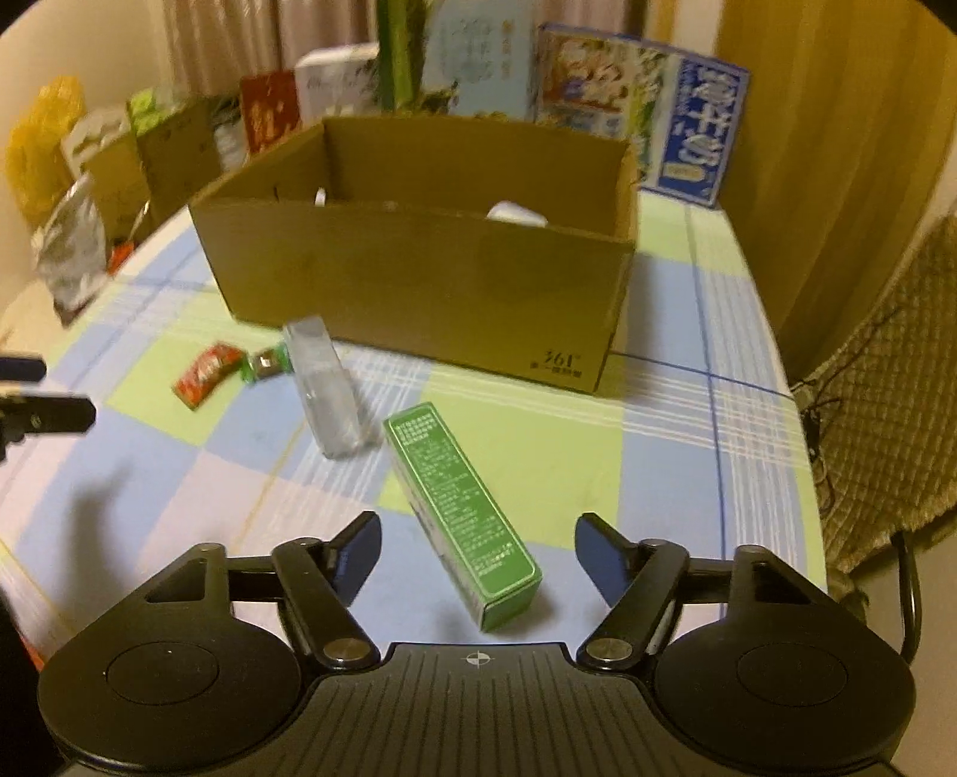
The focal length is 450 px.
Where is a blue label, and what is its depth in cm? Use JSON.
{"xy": [328, 389], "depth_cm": 26.0}
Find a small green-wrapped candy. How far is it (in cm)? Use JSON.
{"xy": [265, 363], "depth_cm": 33.0}
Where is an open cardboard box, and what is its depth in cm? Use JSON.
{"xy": [418, 281], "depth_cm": 28.7}
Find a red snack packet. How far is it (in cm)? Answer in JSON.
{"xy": [206, 373], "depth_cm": 32.2}
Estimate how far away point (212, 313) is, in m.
0.39
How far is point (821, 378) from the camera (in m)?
0.72
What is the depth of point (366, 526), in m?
0.12
